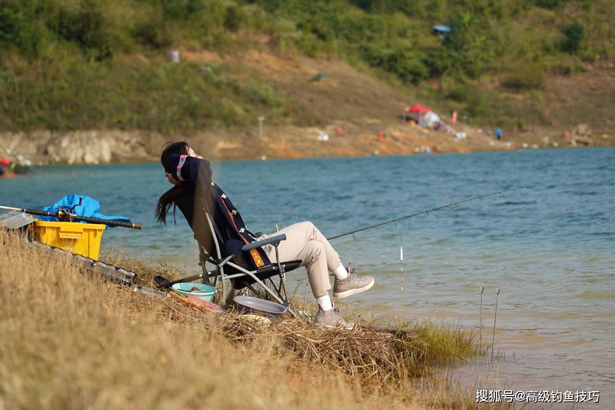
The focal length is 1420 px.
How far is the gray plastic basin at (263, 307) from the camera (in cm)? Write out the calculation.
Edges: (233, 298), (286, 311)
Physical size ≈ 33.5 cm
Size in pixels = √((286 − 233)² + (311 − 298)²) = 55 px
Distance = focal length × physical size / size in pixels = 1420 × 33.5 / 55 = 864.9 cm
